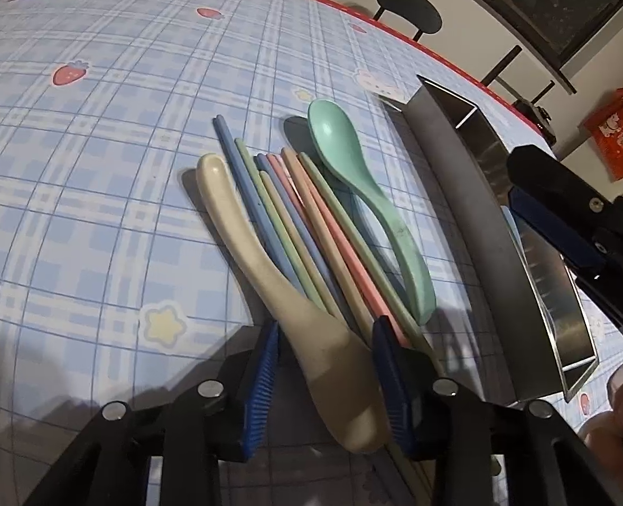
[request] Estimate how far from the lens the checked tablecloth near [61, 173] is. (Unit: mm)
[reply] 119 millimeters.
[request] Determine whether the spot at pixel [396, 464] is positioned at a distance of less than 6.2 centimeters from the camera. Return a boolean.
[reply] False
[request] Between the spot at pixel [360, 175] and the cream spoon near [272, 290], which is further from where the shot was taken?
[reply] The spot at pixel [360, 175].
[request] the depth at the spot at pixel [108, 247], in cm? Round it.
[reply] 12 centimeters.
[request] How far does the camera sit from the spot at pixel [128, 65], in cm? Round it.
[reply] 17 centimeters.
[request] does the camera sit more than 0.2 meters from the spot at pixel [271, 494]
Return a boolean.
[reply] False
